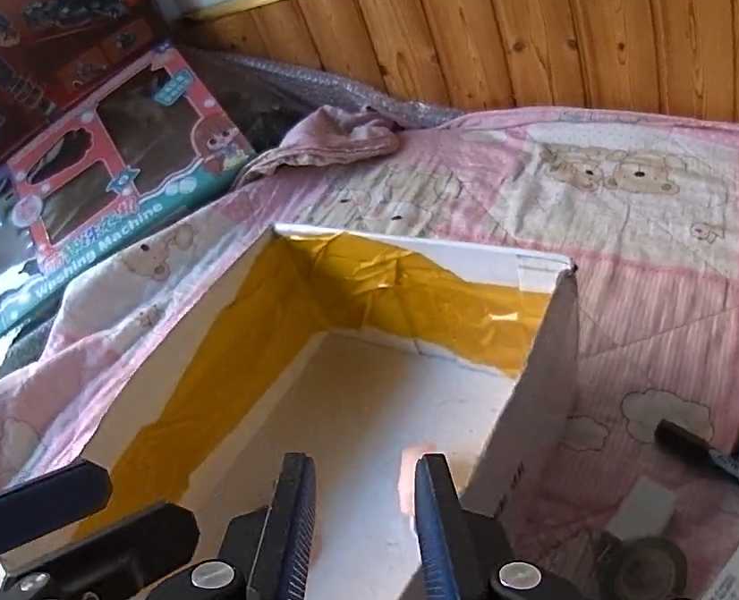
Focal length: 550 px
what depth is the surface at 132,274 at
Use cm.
Approx. 61.5 cm.
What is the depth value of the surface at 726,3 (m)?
Approx. 0.418 m.
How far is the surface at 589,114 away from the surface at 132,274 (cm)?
Approx. 57.1 cm.
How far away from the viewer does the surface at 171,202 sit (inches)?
Approx. 25.8 in.
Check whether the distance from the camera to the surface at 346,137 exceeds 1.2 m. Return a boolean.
False
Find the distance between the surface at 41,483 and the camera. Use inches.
Approx. 5.9 in.
